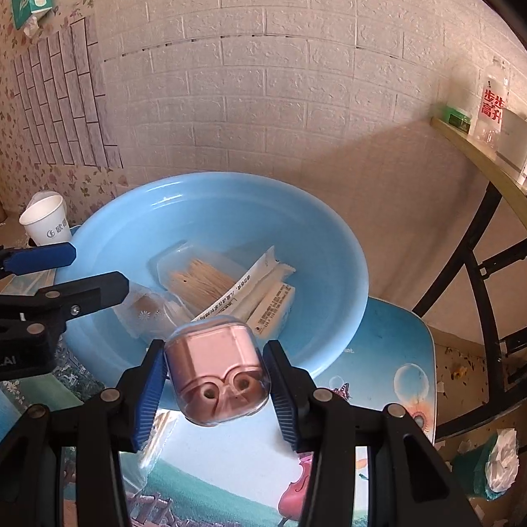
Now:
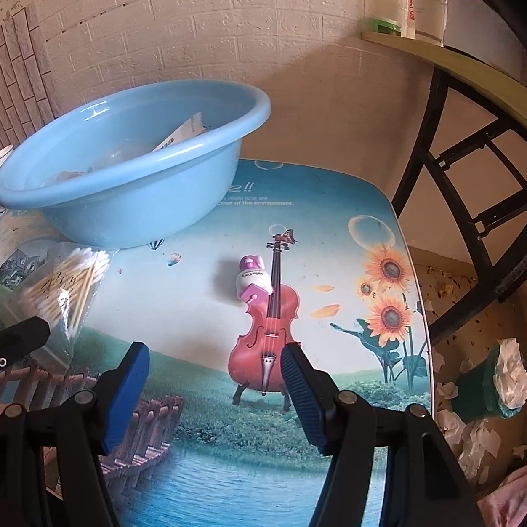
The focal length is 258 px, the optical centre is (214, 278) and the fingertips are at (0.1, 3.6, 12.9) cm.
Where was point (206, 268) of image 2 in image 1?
[270, 419]
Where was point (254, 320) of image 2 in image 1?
[304, 471]
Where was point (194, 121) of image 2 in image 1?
[268, 256]
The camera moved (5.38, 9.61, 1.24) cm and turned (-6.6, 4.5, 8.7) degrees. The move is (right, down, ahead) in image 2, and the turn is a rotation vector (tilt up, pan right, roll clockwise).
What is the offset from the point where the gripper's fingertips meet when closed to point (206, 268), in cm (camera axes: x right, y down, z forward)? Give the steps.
Same point in image 1: (270, 419)
Lens distortion: too large to triangulate
Estimated depth ~ 19.3 cm
Right of the camera = (x - centre x) * depth / focal length = (206 - 214) * 19.3 / 258 = -0.6 cm
Down from the camera = (y - centre y) * depth / focal length = (268 - 278) * 19.3 / 258 = -0.7 cm
Offset = (right, down, depth) - fingertips = (-0.6, -0.7, 19.3) - (0.1, 3.6, 12.9) = (-0.7, -4.3, 6.4) cm
If I closed now, would that point be between the fingertips? no
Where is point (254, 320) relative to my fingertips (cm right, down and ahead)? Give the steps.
Same point in image 1: (304, 471)
Lens distortion: too large to triangulate
Estimated depth ~ 16.5 cm
Right of the camera = (x - centre x) * depth / focal length = (254 - 214) * 16.5 / 258 = 2.6 cm
Down from the camera = (y - centre y) * depth / focal length = (320 - 278) * 16.5 / 258 = 2.7 cm
Offset = (right, down, depth) - fingertips = (2.6, 2.7, 16.5) - (0.1, 3.6, 12.9) = (2.5, -0.9, 3.6) cm
If I closed now, would that point be between the fingertips? no
